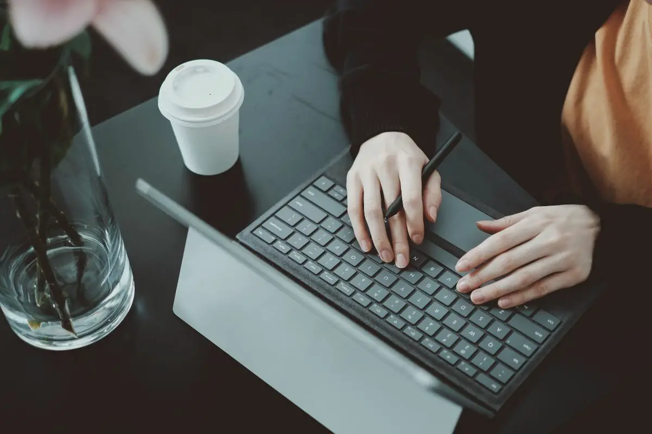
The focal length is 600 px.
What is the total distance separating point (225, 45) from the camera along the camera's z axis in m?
1.87

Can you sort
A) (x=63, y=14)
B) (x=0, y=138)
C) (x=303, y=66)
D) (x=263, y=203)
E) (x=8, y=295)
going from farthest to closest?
(x=303, y=66), (x=263, y=203), (x=8, y=295), (x=0, y=138), (x=63, y=14)

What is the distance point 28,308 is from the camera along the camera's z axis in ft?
1.86

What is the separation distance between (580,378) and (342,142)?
0.41 meters

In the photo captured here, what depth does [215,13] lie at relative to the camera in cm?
196

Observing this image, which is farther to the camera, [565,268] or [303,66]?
[303,66]

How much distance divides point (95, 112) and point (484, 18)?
1.15 metres

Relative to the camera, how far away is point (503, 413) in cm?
57

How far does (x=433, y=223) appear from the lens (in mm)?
699

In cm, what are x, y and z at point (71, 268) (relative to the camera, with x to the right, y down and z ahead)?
(-25, 5, 59)

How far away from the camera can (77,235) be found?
571 millimetres

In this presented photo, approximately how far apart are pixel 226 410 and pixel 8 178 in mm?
288

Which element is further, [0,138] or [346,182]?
[346,182]

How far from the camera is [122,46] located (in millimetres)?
326

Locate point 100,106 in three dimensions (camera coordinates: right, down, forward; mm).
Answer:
(-628, -309, 1673)

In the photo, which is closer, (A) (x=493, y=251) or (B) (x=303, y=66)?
(A) (x=493, y=251)

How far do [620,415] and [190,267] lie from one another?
1.96ft

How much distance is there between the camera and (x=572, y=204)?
0.74 meters

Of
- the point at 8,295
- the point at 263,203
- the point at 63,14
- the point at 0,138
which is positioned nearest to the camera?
the point at 63,14

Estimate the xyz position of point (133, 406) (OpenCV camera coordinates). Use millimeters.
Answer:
(-182, 180, 570)

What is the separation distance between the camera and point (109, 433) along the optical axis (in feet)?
1.82

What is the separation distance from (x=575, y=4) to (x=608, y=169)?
23 cm

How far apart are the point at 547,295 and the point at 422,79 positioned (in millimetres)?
422
